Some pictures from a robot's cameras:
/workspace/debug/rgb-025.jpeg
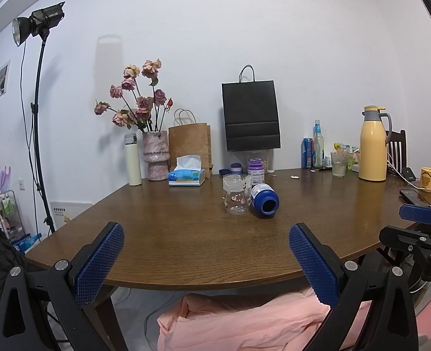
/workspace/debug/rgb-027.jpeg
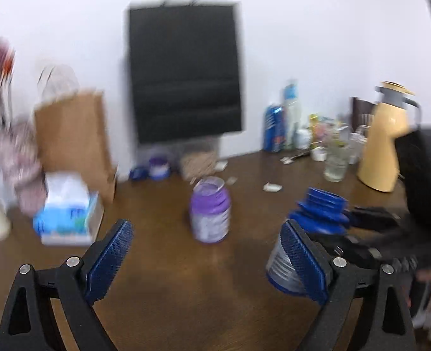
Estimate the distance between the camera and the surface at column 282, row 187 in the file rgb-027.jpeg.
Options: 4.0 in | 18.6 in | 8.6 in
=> 18.6 in
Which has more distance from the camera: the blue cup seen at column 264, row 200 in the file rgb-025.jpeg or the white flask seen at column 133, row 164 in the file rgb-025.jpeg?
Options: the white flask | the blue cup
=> the white flask
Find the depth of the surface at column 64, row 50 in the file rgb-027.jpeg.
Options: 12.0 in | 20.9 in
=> 12.0 in
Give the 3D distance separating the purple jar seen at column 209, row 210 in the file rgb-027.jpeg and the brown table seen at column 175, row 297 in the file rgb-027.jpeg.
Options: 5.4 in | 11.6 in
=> 5.4 in
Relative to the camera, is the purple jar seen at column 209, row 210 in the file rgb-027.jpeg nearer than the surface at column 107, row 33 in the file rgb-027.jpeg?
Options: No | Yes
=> Yes
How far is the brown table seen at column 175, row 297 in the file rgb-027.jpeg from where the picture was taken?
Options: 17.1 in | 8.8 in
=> 8.8 in
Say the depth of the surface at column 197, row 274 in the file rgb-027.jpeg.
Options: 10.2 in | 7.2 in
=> 10.2 in
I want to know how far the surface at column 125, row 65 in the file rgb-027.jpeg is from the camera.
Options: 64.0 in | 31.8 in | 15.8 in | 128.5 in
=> 15.8 in
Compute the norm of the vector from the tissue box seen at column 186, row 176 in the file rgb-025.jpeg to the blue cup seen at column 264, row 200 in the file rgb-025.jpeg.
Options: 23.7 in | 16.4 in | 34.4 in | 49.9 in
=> 16.4 in
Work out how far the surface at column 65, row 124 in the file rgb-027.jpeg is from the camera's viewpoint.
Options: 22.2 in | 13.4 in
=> 13.4 in
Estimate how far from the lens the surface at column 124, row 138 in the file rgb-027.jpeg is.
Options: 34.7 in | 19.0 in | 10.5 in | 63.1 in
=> 19.0 in
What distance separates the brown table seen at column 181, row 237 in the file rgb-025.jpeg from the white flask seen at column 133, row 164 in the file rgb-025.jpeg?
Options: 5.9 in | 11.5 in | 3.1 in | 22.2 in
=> 22.2 in
